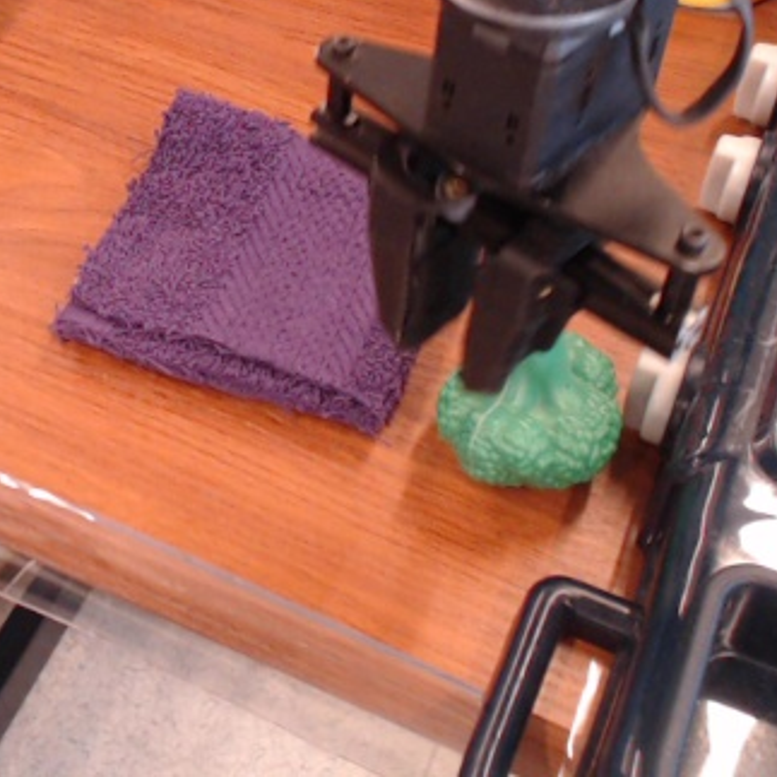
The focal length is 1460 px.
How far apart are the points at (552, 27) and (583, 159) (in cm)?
4.8
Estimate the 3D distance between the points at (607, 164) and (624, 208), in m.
0.014
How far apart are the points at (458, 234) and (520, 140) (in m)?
0.044
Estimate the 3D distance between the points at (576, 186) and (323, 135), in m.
0.070
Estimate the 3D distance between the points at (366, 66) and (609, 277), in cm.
7.2
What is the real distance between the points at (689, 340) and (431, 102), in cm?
7.2
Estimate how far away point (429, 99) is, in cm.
32.5
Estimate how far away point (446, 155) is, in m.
0.311
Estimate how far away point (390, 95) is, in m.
0.326
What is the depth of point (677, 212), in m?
0.295
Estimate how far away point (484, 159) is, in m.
0.304
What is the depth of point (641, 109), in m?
0.319
